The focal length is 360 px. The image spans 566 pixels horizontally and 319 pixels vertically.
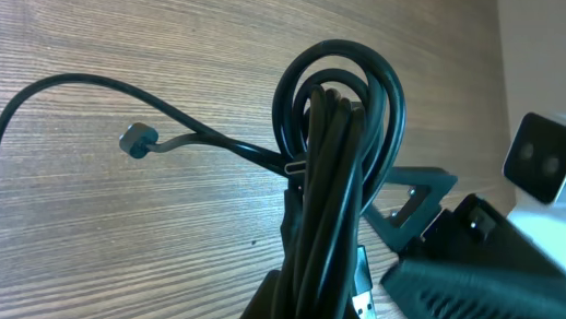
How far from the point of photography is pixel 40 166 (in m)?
0.265

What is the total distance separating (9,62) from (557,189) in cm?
34.5

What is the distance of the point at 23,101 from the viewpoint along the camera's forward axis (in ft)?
0.859

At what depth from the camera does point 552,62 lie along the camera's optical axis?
73.8cm

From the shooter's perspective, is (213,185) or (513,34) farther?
(513,34)

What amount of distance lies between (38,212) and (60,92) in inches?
3.55

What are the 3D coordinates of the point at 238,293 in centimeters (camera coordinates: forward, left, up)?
(35.1, 4.3, -13.2)

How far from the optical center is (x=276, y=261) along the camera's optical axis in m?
0.382

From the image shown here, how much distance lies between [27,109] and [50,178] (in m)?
0.051

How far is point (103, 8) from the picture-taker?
29.8 centimetres

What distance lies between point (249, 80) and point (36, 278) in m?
0.249

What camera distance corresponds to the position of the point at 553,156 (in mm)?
160

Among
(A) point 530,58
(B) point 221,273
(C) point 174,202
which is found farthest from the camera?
(A) point 530,58

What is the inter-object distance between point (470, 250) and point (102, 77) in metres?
0.296

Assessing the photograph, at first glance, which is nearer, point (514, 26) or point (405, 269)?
point (405, 269)

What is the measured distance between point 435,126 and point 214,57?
0.416m

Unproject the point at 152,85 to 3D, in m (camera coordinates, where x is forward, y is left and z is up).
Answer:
(0.317, 0.114, 0.065)

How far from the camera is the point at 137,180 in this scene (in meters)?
0.304

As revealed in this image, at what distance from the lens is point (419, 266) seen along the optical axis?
128 millimetres

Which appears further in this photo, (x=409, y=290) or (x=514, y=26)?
(x=514, y=26)

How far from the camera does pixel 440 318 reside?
131mm

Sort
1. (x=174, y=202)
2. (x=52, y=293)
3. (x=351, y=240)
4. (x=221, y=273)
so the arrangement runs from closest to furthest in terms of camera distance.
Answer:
(x=351, y=240)
(x=52, y=293)
(x=174, y=202)
(x=221, y=273)

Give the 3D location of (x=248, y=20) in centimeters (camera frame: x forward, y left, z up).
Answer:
(38.4, 3.6, 14.9)
